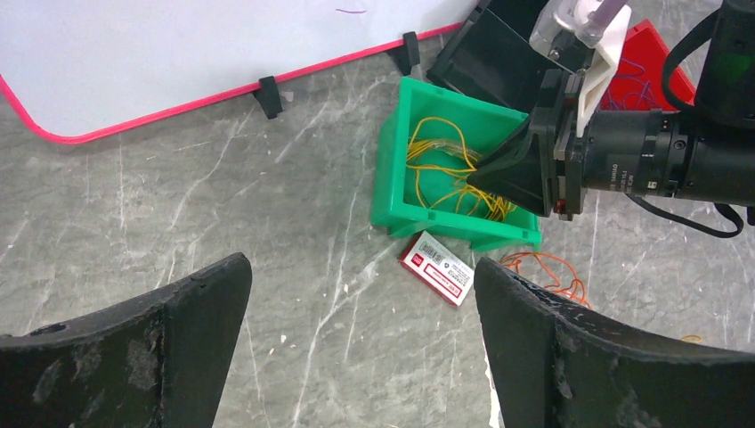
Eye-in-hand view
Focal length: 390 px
[request] Quick question, how long is the small red-and-white box at (431, 262)?
[reply] I'd put the small red-and-white box at (431, 262) at 0.071 metres.
[request] How wide does the small red-and-white box at (431, 262) measure?
[reply] Somewhere near 0.038 metres.
[request] Roughly how far is the green bin at (486, 120) from the whiteboard at (111, 64) in the actual scene?
[reply] I'd say 0.308 metres.
[request] How far from the camera would you say the green bin at (486, 120) is?
[reply] Roughly 0.358 metres.
